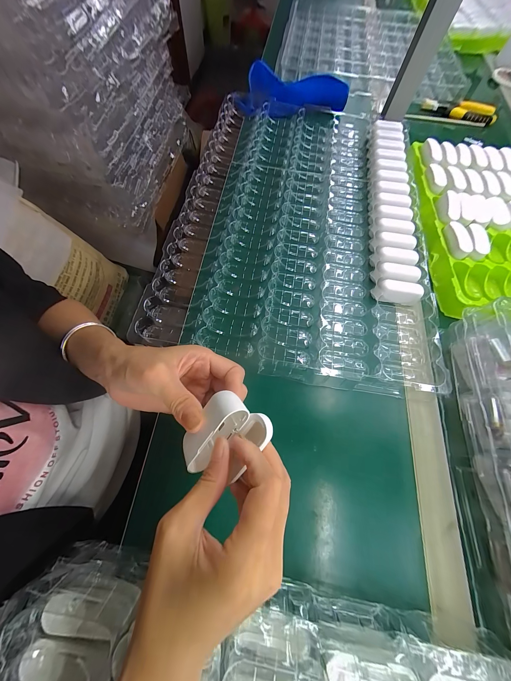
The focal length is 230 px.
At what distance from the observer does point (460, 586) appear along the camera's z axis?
0.727 ft

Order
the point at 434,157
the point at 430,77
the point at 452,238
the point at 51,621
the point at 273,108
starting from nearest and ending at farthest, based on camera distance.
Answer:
the point at 51,621
the point at 452,238
the point at 434,157
the point at 273,108
the point at 430,77

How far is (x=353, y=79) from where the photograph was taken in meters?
0.545

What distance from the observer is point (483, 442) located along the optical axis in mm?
274

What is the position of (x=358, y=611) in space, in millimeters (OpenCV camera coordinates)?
(88, 234, 201)

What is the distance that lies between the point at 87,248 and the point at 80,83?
0.400m

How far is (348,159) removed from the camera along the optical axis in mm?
460

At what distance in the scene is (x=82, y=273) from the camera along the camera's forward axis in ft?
2.331

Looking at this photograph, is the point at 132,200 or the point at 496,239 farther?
the point at 132,200

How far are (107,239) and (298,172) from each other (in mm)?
792

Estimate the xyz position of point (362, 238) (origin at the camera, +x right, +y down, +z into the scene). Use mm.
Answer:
(175, -167, 384)

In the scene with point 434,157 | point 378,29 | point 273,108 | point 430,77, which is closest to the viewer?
point 434,157

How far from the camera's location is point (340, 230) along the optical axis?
0.390 m

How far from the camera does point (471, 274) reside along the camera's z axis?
0.362m

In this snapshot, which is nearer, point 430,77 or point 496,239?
point 496,239

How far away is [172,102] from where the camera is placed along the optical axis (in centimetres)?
88.9

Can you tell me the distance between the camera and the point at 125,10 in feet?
1.836

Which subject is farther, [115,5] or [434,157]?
[115,5]

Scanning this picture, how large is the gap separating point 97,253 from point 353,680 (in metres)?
1.054

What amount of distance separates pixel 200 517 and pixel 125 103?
0.935 metres

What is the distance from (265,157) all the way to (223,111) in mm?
133

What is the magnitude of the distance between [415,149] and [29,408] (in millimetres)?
727

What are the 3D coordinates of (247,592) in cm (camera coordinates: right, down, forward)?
(-0.4, 12.3, 11.4)
